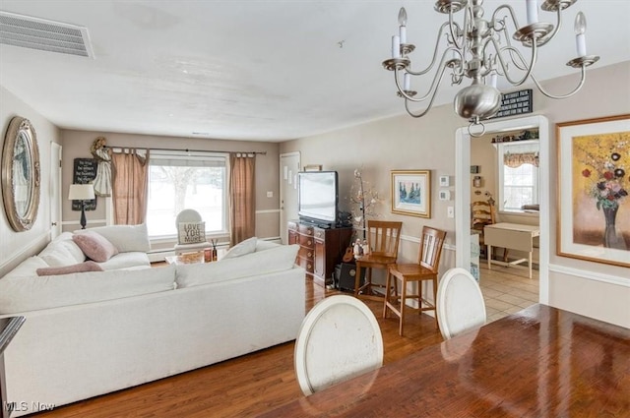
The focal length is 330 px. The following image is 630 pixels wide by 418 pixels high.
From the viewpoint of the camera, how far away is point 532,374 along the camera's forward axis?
4.07 ft

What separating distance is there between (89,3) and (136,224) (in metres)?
4.87

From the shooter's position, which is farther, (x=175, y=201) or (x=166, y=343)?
(x=175, y=201)

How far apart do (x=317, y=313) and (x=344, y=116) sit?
10.9 ft

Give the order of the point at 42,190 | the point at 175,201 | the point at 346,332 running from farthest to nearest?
the point at 175,201 > the point at 42,190 > the point at 346,332

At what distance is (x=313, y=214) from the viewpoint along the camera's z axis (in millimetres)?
5297

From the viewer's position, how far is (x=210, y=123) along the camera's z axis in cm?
464

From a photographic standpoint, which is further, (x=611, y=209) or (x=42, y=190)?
(x=42, y=190)

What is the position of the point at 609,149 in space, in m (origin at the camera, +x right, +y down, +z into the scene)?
(2.07, -0.41, 2.31)

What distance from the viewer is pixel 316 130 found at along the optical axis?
17.5 ft

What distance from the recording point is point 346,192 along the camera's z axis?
508 centimetres

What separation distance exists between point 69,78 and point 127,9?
1492 millimetres

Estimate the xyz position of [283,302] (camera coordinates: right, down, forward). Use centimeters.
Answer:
(-28, 84, 297)

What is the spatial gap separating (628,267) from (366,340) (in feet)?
6.91

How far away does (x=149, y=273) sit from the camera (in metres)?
2.46

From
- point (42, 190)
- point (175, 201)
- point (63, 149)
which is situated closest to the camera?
point (42, 190)

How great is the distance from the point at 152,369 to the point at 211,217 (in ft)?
14.5

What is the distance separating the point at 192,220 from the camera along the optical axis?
5.75 metres

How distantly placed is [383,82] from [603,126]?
1.61 metres

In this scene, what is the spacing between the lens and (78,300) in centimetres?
223

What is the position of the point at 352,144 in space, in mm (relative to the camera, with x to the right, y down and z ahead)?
(565, -969, 4922)

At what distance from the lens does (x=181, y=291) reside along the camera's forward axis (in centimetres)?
253

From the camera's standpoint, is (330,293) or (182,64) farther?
(330,293)
